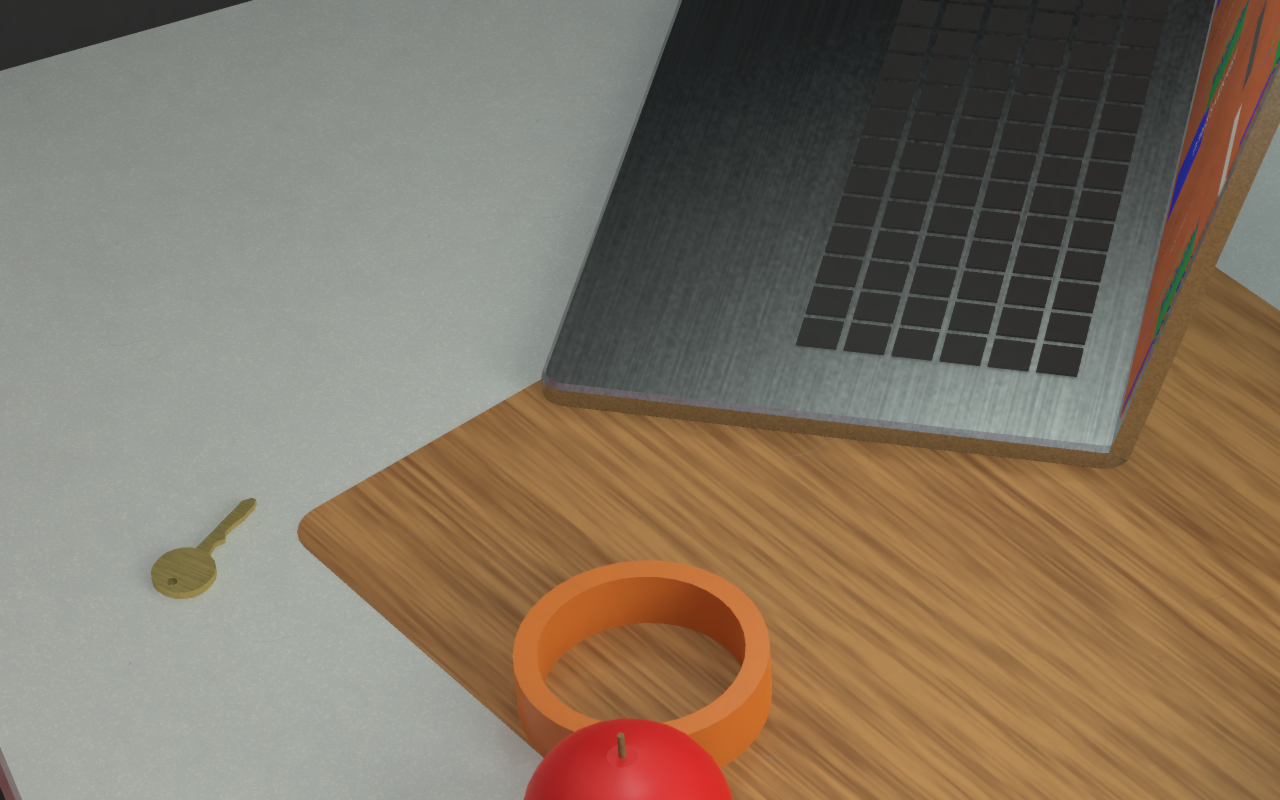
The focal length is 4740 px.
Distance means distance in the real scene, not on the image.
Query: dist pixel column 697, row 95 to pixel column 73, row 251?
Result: roughly 0.27 m
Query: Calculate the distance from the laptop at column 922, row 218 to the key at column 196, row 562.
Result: Somewhere around 0.33 m.
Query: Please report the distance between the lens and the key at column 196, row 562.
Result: It's roughly 1.80 m from the lens.
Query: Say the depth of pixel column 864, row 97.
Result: About 1.97 m.
